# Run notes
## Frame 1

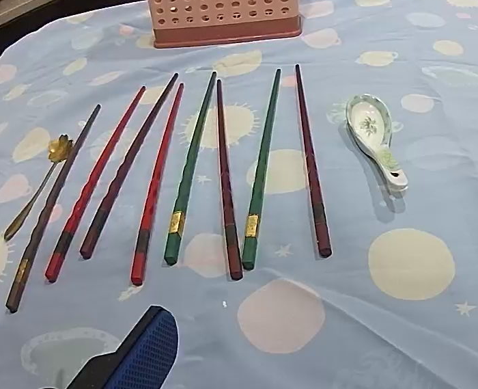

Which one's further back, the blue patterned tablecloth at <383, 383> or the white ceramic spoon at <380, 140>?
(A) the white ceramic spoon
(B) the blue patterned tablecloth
A
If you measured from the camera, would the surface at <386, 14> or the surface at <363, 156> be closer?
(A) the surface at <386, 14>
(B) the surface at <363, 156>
B
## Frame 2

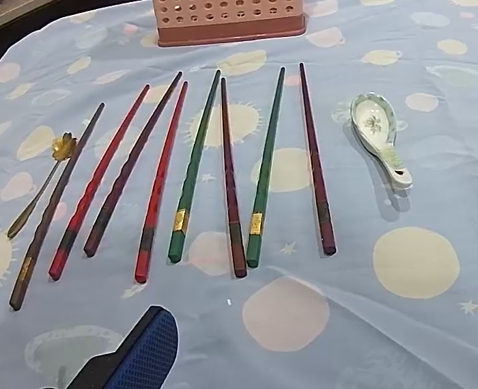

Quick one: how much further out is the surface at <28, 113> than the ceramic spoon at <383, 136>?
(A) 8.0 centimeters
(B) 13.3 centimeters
B
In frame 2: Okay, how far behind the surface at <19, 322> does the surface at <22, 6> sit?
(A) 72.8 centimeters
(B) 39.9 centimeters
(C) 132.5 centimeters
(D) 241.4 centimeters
B
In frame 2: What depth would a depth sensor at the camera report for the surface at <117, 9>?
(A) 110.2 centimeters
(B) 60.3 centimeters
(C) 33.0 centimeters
B
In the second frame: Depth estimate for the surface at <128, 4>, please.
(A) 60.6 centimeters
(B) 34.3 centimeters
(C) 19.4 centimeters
A
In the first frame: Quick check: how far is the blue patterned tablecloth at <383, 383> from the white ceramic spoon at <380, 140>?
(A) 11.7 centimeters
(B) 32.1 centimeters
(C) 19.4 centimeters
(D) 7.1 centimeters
C
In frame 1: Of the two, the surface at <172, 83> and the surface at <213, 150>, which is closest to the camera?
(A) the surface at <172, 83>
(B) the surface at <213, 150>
B
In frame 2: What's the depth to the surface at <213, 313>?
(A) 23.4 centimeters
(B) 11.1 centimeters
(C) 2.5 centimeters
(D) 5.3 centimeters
A
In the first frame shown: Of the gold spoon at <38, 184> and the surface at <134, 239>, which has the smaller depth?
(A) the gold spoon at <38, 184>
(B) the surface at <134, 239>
B
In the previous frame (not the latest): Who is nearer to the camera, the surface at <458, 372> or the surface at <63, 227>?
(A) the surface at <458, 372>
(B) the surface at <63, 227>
A
